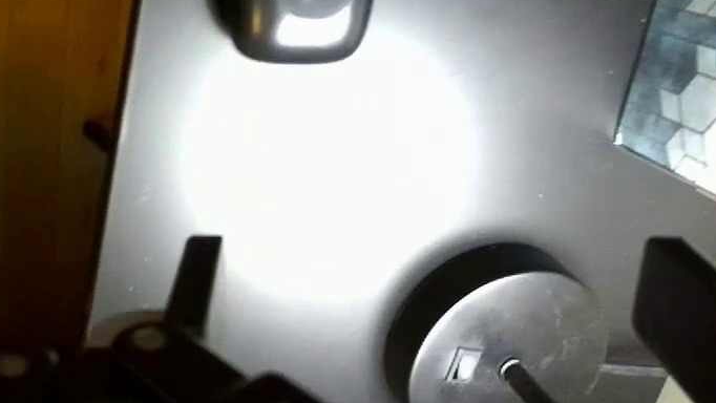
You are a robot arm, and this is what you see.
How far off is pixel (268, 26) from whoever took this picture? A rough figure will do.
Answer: 30 cm
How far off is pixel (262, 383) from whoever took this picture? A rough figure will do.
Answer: 10 cm
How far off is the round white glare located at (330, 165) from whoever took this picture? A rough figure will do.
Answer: 37 cm
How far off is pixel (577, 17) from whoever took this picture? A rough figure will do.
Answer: 39 cm
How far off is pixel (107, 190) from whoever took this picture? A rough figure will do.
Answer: 34 cm
